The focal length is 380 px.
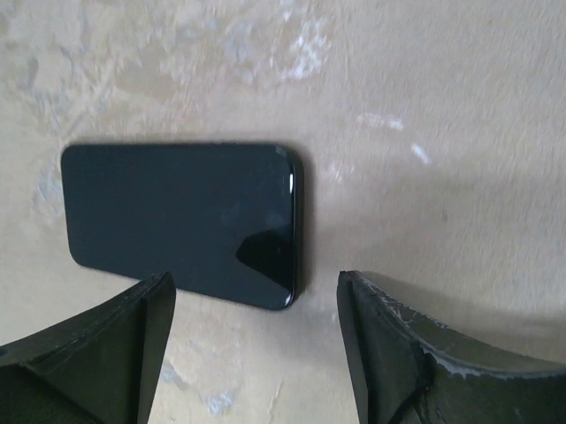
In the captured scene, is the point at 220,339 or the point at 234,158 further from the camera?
the point at 220,339

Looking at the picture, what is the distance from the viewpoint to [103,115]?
7.80 inches

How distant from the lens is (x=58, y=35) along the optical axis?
0.20 m

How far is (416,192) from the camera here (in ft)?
0.45

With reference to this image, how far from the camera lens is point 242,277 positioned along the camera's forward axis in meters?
0.17

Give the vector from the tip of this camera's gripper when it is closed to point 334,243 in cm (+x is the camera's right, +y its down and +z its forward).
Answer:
(3.1, -1.4, 0.7)

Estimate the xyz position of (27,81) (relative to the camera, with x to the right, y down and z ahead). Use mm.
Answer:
(-151, -77, 220)

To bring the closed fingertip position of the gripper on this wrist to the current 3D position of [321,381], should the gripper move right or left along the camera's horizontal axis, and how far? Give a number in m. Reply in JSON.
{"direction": "right", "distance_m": 0.027}

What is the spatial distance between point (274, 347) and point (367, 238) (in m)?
0.07

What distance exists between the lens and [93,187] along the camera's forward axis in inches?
7.86

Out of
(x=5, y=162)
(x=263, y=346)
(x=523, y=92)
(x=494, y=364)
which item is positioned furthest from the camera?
(x=5, y=162)

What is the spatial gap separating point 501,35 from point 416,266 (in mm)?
81

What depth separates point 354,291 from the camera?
0.431 ft

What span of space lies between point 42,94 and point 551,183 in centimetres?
25.0

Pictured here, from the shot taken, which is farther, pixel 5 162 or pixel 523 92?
pixel 5 162

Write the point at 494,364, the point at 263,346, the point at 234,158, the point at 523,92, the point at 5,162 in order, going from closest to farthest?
1. the point at 494,364
2. the point at 523,92
3. the point at 234,158
4. the point at 263,346
5. the point at 5,162

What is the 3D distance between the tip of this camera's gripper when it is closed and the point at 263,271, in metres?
0.01

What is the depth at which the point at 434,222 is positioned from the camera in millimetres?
136

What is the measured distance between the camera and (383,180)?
142 mm

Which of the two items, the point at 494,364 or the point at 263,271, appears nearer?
the point at 494,364

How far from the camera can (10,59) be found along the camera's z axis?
22.3 cm

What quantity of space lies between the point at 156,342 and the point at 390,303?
0.259 feet

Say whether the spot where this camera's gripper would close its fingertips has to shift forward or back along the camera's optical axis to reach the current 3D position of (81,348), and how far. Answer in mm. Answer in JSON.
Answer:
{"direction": "back", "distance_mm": 70}

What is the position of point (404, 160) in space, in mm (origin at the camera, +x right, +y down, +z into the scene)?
(44, -19, 137)

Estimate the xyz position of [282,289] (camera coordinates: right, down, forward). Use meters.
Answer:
(0.000, 0.032, 0.158)

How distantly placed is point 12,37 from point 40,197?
9.5cm

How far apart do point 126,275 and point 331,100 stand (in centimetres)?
13.8
